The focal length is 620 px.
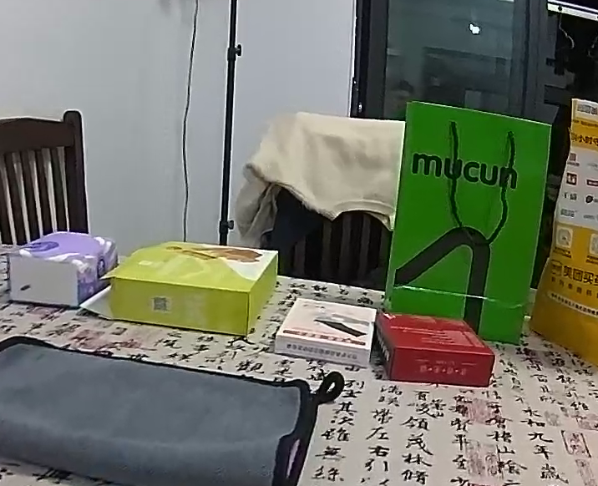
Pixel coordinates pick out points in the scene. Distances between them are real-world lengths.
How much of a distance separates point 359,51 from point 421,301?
158.7cm

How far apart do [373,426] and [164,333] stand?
10.22 inches

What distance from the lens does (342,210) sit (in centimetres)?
156.2

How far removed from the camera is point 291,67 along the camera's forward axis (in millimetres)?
2096

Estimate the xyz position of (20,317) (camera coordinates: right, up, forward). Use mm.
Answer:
(-314, -78, 650)

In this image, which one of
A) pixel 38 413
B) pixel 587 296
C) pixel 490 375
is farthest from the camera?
pixel 587 296

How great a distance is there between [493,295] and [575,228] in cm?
13.1

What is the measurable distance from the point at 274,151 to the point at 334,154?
15.1 centimetres

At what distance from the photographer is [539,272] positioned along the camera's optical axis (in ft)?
2.546

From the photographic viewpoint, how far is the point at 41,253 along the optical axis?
2.250 ft

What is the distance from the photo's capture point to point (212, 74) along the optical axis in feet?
6.439

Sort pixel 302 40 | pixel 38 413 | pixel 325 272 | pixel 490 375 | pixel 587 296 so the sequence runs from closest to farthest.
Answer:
pixel 38 413 < pixel 490 375 < pixel 587 296 < pixel 325 272 < pixel 302 40

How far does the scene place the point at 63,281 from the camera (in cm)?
68.0

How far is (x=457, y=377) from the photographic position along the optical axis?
0.583 meters

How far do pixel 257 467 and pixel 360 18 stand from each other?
2.004 meters

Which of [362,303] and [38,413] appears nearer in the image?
[38,413]

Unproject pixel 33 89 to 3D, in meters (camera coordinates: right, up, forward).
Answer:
(-0.582, 0.370, 1.295)

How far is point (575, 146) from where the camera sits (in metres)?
0.673

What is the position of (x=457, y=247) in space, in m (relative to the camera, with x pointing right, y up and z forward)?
(0.186, -0.001, 0.717)

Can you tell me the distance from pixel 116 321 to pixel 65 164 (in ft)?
2.848

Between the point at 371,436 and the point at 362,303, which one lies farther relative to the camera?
the point at 362,303

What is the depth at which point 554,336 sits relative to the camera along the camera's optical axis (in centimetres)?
73.9

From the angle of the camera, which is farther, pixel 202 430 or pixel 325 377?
pixel 325 377
